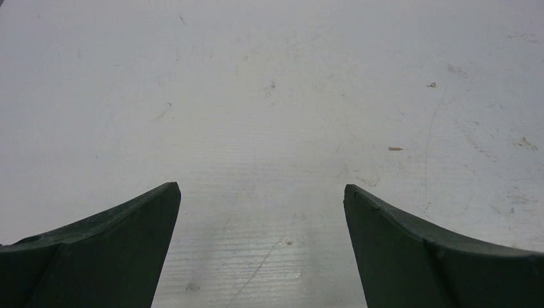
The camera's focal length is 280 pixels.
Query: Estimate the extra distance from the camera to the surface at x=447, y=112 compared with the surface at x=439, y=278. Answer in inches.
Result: Approx. 7.7 in
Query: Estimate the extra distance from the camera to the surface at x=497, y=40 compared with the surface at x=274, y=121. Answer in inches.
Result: Approx. 2.7 in
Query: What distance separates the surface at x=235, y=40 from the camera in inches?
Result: Approx. 11.4 in
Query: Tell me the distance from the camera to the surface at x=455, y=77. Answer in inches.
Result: Approx. 11.2 in
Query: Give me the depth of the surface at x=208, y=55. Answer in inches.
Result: Approx. 10.9 in
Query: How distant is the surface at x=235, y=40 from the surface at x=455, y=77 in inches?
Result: Approx. 9.1 in
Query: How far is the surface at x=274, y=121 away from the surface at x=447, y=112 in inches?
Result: Approx. 6.5 in
